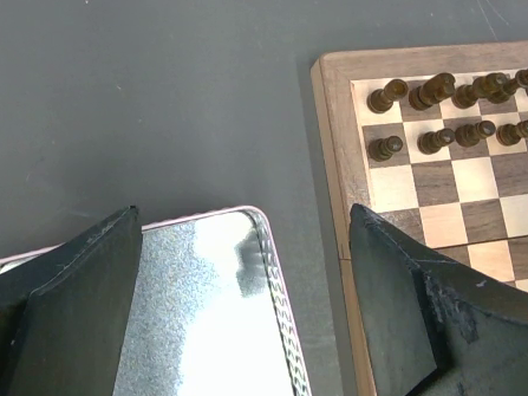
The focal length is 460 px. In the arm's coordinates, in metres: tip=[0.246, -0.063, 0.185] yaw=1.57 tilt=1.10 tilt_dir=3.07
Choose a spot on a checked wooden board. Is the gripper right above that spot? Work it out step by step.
Checked wooden board: at (521, 212)
Going straight down, the gripper lands at: (210, 243)
Offset right in the picture ~ 0.216 m
Offset up in the picture ~ 0.021 m
Picture right, in the arm's axes = (cos(yaw), sin(yaw)) = (cos(1.57), sin(1.57)) = (0.001, 1.000)
Picture up, in the arm's axes = (-sin(yaw), cos(yaw)) = (-1.000, 0.001)
Move = offset right * picture right + offset up * picture up = 0.216 * (0.001, 1.000) + 0.021 * (-1.000, 0.001) = (-0.021, 0.216) m
Target = tip + move = (0.246, -0.063) + (-0.021, 0.216) = (0.225, 0.153) m
Length of the move = sqrt((-0.021)**2 + 0.216**2) = 0.217 m
Lined up (within 0.02 m)? 0.217 >= 0.02, so no
